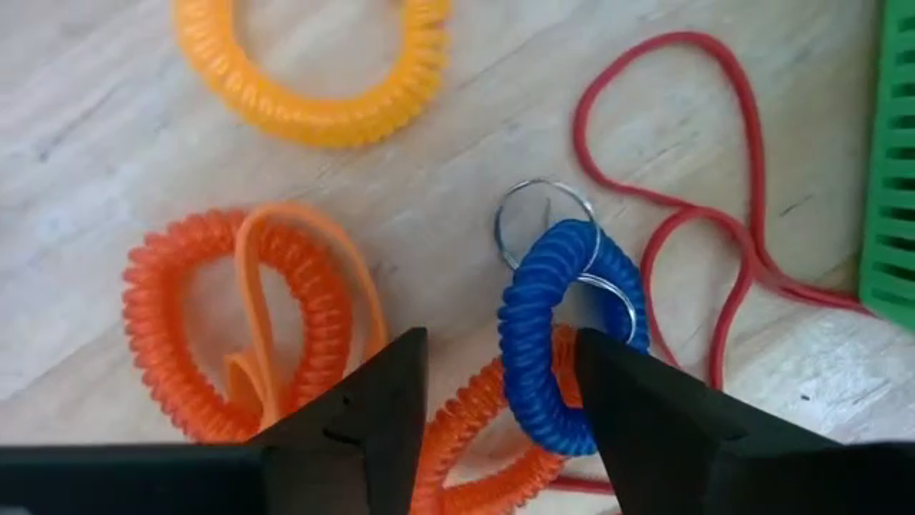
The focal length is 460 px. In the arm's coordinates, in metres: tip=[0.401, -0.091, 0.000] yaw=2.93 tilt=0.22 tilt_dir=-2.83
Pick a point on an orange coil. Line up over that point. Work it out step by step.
Orange coil: at (476, 424)
Spot straight below the gripper: (504, 343)
Offset right in the picture ≈ -0.008 m
Offset up in the picture ≈ -0.018 m
Picture right, in the arm's axes = (cos(yaw), sin(yaw)) = (cos(2.93), sin(2.93)) = (-0.978, 0.210)
Picture up, in the arm's axes = (-sin(yaw), cos(yaw)) = (-0.210, -0.978)
Move = offset right × picture right + offset up × picture up = -0.008 × (-0.978, 0.210) + (-0.018) × (-0.210, -0.978) = (0.012, 0.016) m
Target = tip + move = (0.401, -0.091) + (0.012, 0.016) = (0.413, -0.075) m
Length of the move = √(0.012² + 0.016²) = 0.02000 m
Lined up before moving (within 0.02 m)? 0.02000 ≥ 0.02, so no
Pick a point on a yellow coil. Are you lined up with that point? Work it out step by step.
Yellow coil: at (322, 86)
Spot straight below the gripper: (504, 343)
Offset right in the picture ≈ -0.038 m
Offset up in the picture ≈ 0.057 m
Picture right, in the arm's axes = (cos(yaw), sin(yaw)) = (cos(2.93), sin(2.93)) = (-0.978, 0.210)
Picture up, in the arm's axes = (-sin(yaw), cos(yaw)) = (-0.210, -0.978)
Move = offset right × picture right + offset up × picture up = -0.038 × (-0.978, 0.210) + 0.057 × (-0.210, -0.978) = (0.025, -0.064) m
Target = tip + move = (0.401, -0.091) + (0.025, -0.064) = (0.426, -0.155) m
Length of the move = √(0.025² + (-0.064)²) = 0.069 m
Lined up (within 0.02 m)? 0.069 ≥ 0.02, so no
